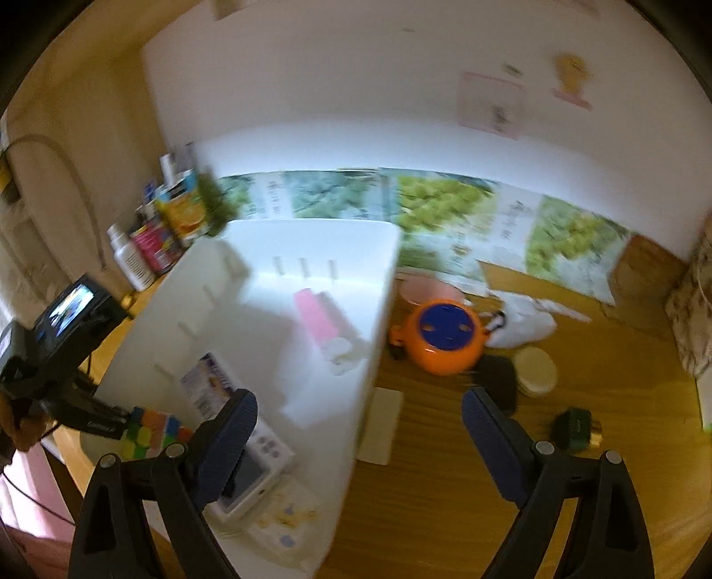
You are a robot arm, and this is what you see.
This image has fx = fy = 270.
What's the depth to the pink bar at pixel column 319, row 318, in millimetres?
Answer:
282 millimetres
The white card at pixel column 383, row 426 further away than the screen at pixel column 255, row 467?
Answer:
Yes
Can you tell how far the blue lid at pixel column 440, row 341 is from the camera, in millimetres?
Answer:
234 millimetres
Range to the colourful puzzle cube at pixel column 151, row 430, in millimetres?
Answer:
172 millimetres
Is the white plastic bin at pixel column 356, row 254 out past 140 millimetres from the camera?
Answer:
Yes
How far apart, point to point, are the blue lid at pixel column 440, row 341 and the screen at pixel column 255, row 467, in millimetres?
Answer:
189 millimetres
Please report the distance between the lens and the cream disc at pixel column 537, row 369. In millimetres, please.
Answer:
225 millimetres
